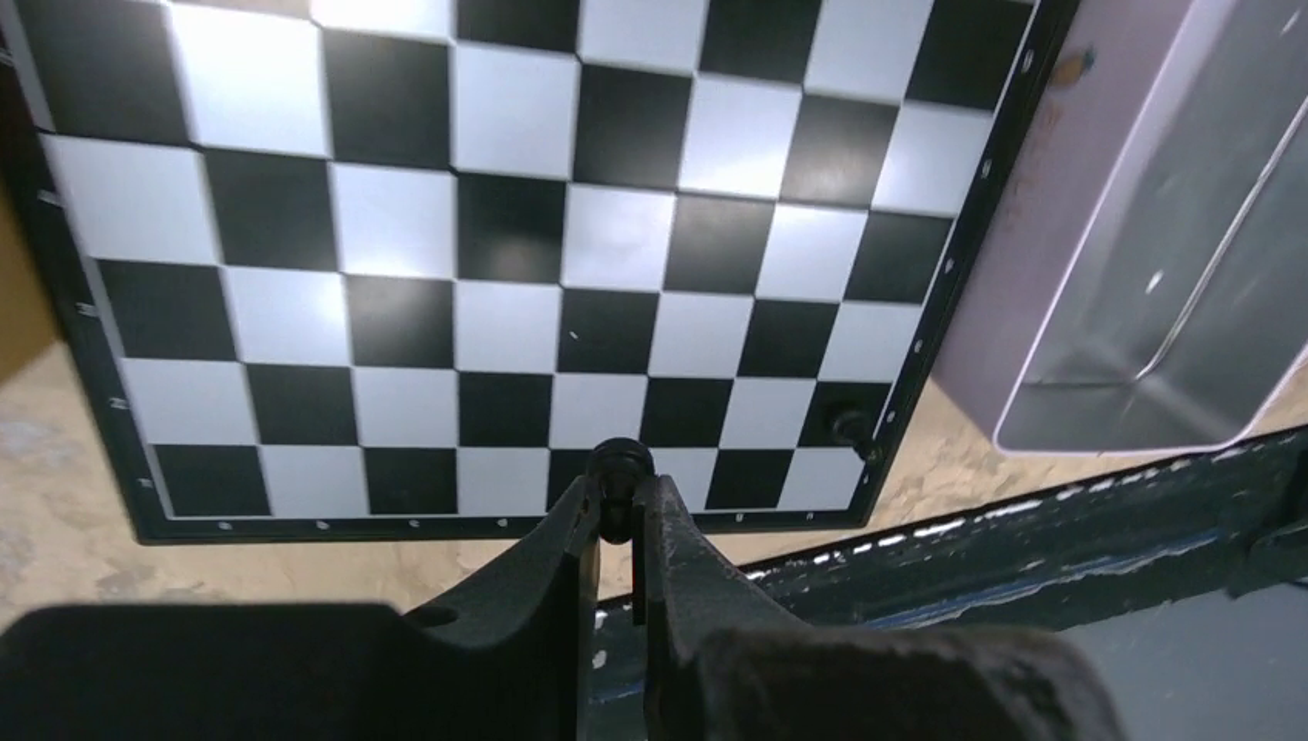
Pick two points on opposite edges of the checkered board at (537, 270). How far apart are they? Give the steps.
Physical size ≈ 26.0 cm
Edge pixels: (80, 270), (947, 270)
Size in pixels = 947 - 80 = 867 px
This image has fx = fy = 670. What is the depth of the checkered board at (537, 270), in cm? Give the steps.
Depth = focal length · physical size / size in pixels = 670 · 26.0 / 867 = 20.1 cm
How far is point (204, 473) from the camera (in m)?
0.22
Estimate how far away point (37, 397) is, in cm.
21.0
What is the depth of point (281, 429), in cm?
21.4
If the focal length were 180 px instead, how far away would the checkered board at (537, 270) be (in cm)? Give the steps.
Depth = focal length · physical size / size in pixels = 180 · 26.0 / 867 = 5.4 cm
